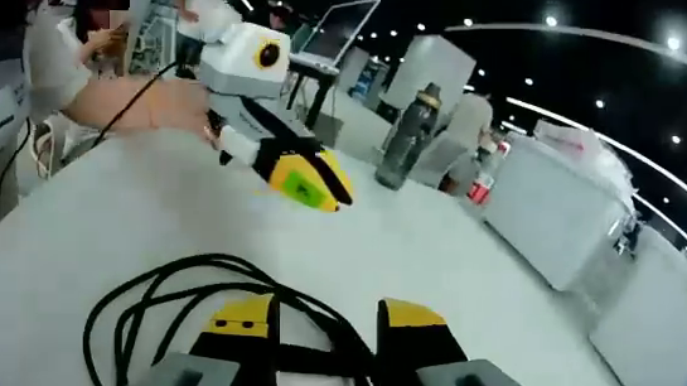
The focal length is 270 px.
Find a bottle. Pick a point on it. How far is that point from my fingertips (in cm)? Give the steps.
Where the fingertips would meet: at (357, 279), depth ≈ 12.8 cm
Bottle: at (416, 122), depth ≈ 54.1 cm
Ahead = object depth − fingertip depth = 54.1 − 12.8 = 41.3 cm
Right of the fingertips ≈ 15.9 cm
Down from the fingertips ≈ -15.5 cm
Total distance = √(ahead² + right² + down²) = √(41.3² + 15.9² + (-15.5)²) = 46.9 cm
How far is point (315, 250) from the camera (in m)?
0.268
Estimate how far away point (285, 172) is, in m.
0.181
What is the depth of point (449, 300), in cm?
27.2
